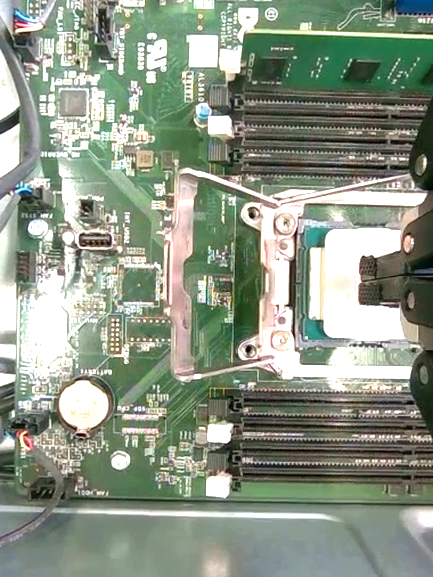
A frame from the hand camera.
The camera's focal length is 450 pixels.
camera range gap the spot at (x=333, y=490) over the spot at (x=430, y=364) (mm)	80
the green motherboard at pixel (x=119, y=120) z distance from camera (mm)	186
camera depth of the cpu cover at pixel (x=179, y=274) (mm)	184
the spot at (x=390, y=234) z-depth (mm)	178
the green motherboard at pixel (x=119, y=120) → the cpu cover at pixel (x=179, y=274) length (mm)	68
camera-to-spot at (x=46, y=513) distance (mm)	156
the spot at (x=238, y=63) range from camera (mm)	167
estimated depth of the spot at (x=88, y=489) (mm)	181
